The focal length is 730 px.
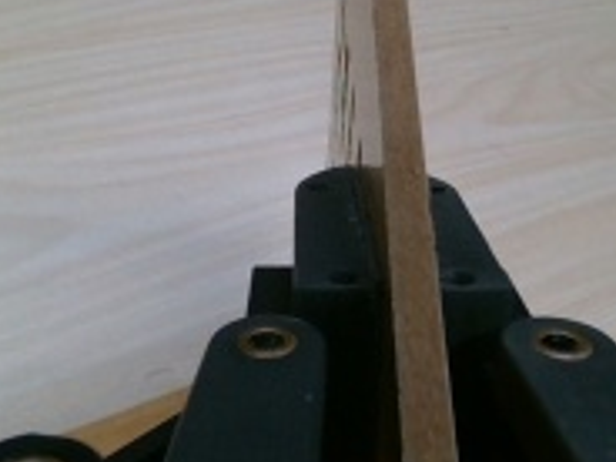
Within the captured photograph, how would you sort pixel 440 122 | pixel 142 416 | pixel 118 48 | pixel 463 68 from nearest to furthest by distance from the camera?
1. pixel 142 416
2. pixel 118 48
3. pixel 440 122
4. pixel 463 68

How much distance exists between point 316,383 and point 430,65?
30.4cm

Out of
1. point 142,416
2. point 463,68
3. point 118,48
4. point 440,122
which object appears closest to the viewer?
point 142,416

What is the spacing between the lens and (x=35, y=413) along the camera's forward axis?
0.208 m

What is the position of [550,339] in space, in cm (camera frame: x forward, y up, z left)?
(7.6, -1.1, -2.5)

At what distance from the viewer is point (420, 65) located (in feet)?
1.146

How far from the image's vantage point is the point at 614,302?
0.985ft

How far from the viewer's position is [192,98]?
0.961 ft

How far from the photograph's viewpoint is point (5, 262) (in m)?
0.230

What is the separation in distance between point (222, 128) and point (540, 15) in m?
0.222

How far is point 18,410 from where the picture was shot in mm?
207

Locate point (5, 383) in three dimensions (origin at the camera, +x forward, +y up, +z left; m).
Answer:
(0.210, -0.043, 0.087)

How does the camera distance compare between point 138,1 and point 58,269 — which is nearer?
point 58,269

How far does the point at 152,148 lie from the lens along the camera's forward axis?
10.72 inches

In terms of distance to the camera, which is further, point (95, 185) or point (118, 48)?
point (118, 48)

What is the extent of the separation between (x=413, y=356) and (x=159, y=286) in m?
0.184

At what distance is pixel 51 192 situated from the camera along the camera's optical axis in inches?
9.82

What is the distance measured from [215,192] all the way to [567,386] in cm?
21.3

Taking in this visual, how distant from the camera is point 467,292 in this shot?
8.0 cm

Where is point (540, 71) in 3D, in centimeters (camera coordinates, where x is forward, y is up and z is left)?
(37.8, 8.4, -12.2)

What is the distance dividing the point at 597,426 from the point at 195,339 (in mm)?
185

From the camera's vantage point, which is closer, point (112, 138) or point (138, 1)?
point (112, 138)
